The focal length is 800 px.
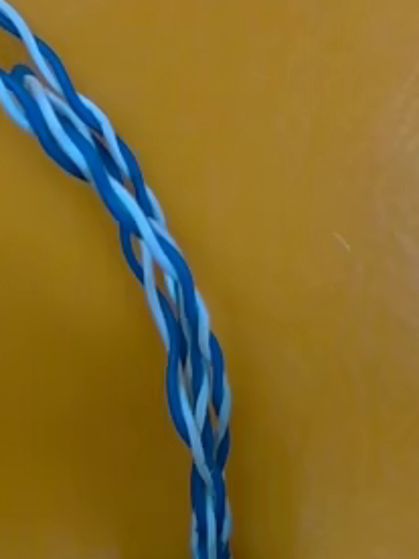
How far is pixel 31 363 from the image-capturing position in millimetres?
96

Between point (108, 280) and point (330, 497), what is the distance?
0.04m

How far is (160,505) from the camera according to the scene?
10.2 centimetres

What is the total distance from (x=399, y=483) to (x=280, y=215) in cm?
3.8

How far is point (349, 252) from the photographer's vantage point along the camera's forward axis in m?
0.10

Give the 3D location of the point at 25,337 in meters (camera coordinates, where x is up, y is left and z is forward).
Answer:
(-0.007, 0.022, 0.095)

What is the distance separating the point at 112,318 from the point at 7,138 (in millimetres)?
24

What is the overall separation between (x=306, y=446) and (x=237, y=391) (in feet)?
0.04

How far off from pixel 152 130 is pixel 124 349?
26 mm

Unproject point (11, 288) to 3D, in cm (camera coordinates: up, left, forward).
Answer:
(-0.1, 2.3, 9.3)

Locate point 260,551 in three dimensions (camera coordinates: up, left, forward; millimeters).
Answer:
(-35, -6, 104)

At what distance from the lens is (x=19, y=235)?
92mm

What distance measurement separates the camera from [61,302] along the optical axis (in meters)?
0.09

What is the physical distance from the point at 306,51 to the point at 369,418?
0.04m

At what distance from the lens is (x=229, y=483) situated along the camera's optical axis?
0.333 feet

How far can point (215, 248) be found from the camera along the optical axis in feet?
0.31

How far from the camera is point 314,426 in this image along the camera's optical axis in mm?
101

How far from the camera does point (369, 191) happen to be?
9.3 centimetres
